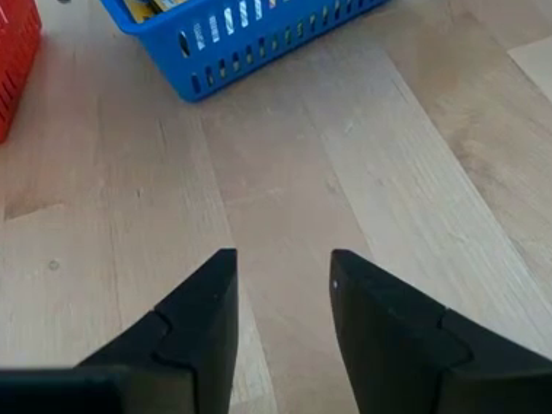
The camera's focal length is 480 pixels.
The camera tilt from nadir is 32 deg.
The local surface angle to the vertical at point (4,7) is 12 deg.
